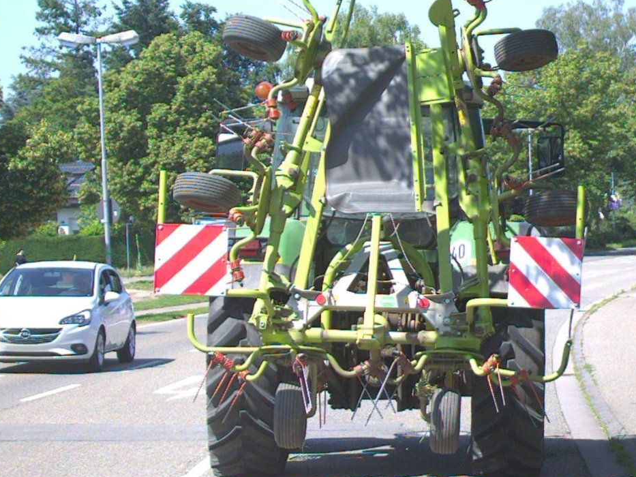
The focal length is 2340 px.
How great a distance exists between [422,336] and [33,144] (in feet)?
119

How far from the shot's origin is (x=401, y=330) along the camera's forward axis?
46.5 feet

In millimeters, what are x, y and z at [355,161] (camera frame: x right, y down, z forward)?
(213, -438, 13327)

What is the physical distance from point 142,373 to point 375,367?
15.0 metres

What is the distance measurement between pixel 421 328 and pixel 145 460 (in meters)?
3.09

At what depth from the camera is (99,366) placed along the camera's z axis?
106ft

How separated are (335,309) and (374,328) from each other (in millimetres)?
1671

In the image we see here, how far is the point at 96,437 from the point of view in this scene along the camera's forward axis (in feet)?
65.1

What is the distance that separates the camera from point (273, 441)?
50.4ft

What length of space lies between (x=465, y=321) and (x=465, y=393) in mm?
511

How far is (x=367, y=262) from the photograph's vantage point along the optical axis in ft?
51.7

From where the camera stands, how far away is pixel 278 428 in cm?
1531

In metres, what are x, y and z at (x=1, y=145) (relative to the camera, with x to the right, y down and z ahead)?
(-6.85, -2.01, 51.10)

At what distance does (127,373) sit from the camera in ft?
100

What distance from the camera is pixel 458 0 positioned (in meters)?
13.6

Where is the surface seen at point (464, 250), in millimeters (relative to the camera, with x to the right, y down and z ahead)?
(881, 73, 14036)

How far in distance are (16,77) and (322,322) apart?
37.7 meters

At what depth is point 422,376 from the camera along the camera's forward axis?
51.4 ft
